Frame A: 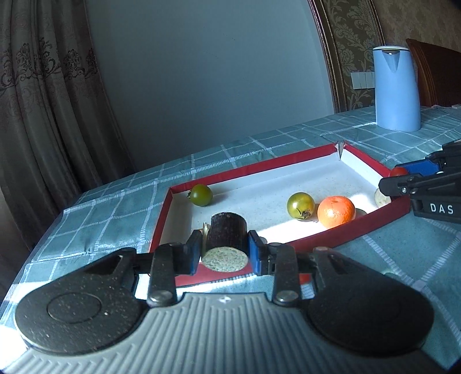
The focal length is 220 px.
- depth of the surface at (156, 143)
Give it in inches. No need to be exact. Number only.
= 48
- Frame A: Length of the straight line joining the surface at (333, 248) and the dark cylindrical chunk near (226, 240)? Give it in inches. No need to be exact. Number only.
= 6
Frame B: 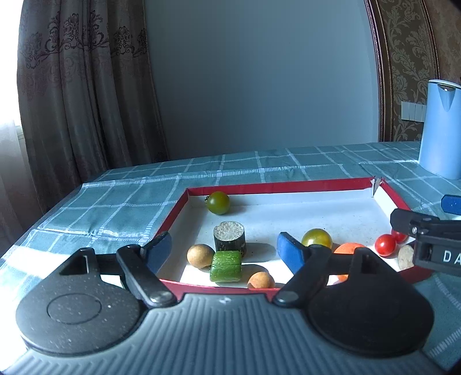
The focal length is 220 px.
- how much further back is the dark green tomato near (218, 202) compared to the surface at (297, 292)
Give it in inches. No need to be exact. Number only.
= 10
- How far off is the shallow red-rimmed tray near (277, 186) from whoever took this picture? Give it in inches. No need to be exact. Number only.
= 13
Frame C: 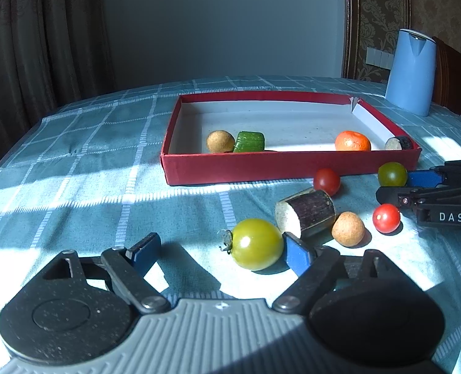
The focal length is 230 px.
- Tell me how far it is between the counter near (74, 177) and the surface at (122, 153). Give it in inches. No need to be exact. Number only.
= 3
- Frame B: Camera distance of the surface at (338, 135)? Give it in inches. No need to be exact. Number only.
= 39
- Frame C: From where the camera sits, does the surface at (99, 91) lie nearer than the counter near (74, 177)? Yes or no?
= No
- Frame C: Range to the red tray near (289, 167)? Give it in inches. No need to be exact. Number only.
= 8
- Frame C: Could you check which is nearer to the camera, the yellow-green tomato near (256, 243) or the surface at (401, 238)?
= yellow-green tomato near (256, 243)
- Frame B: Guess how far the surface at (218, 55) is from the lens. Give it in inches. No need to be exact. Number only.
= 40
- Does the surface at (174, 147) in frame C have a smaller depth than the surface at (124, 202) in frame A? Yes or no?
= Yes
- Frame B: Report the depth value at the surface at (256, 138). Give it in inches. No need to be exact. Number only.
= 45
